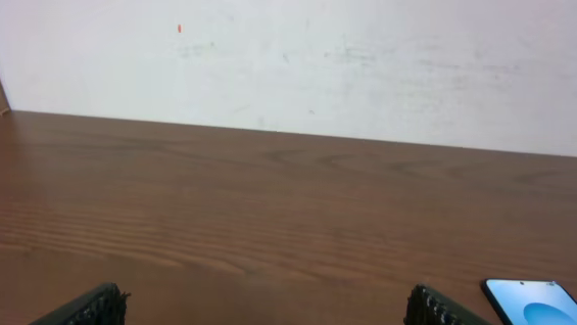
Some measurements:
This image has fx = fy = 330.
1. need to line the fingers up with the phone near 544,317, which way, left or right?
right
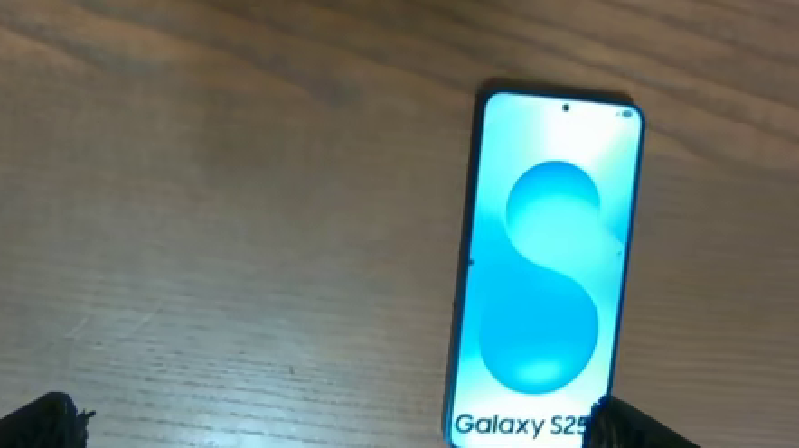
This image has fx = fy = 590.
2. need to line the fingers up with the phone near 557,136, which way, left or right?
right
